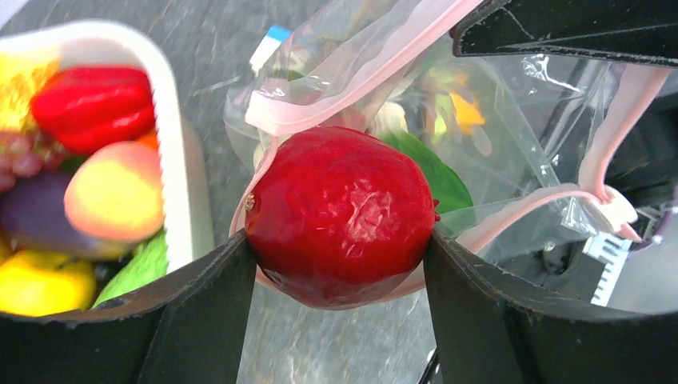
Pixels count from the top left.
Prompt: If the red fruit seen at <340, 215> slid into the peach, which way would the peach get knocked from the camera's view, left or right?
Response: Left.

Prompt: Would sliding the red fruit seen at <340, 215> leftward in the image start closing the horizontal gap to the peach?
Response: Yes.

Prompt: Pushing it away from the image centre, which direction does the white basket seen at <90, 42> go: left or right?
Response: Left.

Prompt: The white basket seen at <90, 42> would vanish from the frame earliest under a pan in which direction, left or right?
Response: Right.

